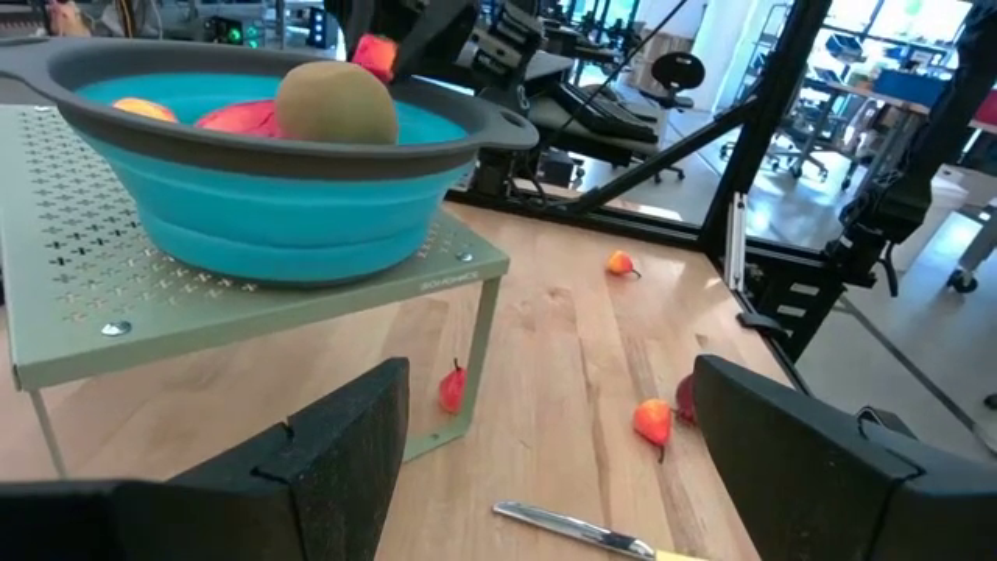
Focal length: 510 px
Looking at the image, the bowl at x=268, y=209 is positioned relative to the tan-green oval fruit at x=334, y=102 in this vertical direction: down.
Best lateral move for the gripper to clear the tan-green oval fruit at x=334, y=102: right.
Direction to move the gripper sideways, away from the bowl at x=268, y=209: right.
